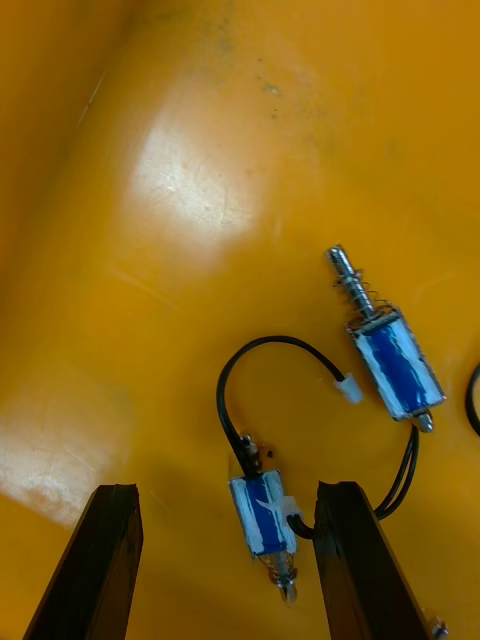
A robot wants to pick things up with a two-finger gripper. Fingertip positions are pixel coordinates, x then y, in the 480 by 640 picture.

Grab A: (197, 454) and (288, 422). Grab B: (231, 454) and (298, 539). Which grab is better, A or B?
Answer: A

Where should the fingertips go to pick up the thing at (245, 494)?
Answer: [[205, 522], [323, 475]]

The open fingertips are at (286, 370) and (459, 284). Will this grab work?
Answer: Yes

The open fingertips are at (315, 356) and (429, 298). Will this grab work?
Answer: Yes

